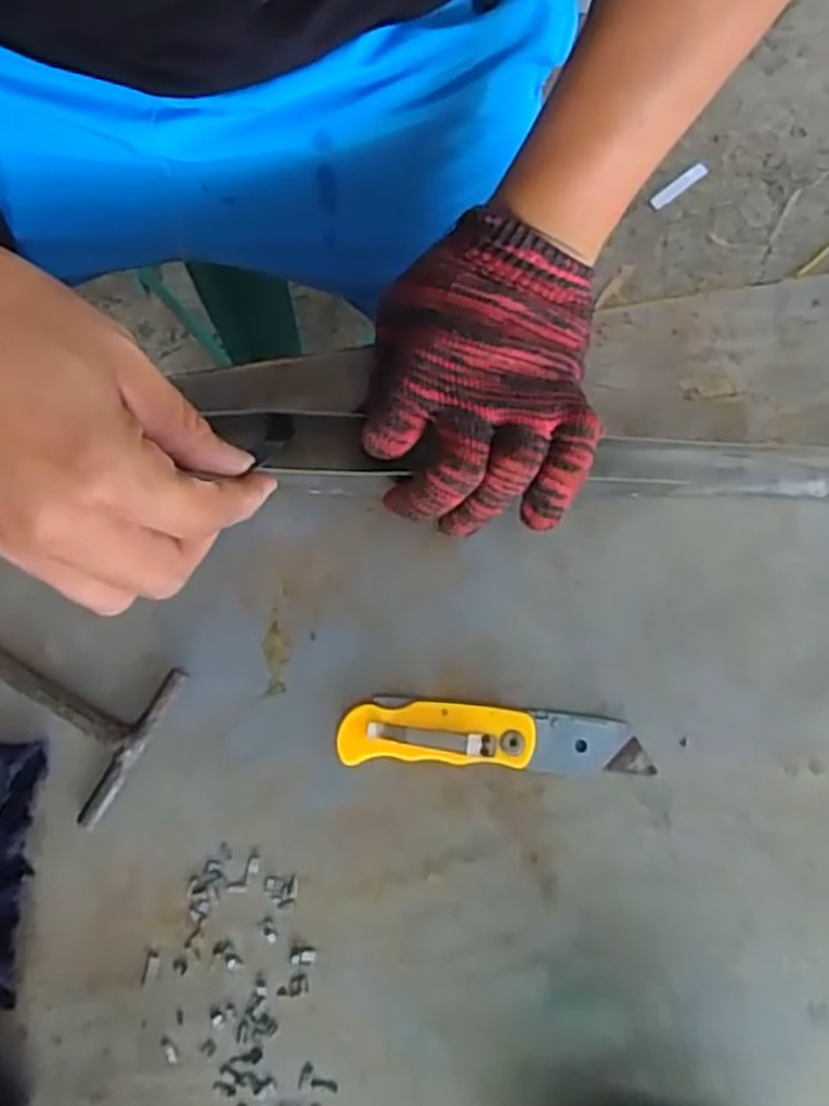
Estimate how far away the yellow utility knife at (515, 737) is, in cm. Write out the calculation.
Opposite edges: (336, 729), (640, 741)
Physical span parallel to the image plane ≈ 14.1 cm
Apparent span = √((640 − 336)² + (741 − 729)²) = 304 px
Focal length ≈ 860 px
Distance from the camera = focal length × physical span ÷ apparent span = 860 × 14.1 ÷ 304 = 39.9 cm
